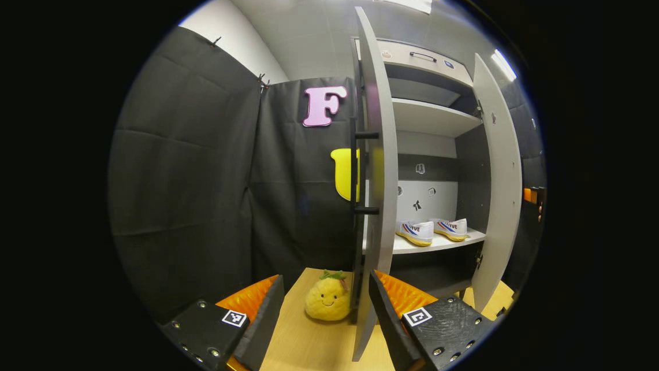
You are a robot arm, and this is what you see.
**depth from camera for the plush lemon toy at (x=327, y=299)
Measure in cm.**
~61.0 cm

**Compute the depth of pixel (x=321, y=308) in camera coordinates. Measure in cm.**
~58.9 cm

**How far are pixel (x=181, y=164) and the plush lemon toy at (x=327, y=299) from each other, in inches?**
~42.6 in

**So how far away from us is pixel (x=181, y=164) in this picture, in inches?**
~31.1 in

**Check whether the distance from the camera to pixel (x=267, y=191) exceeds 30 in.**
Yes

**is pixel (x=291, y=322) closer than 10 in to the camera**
No

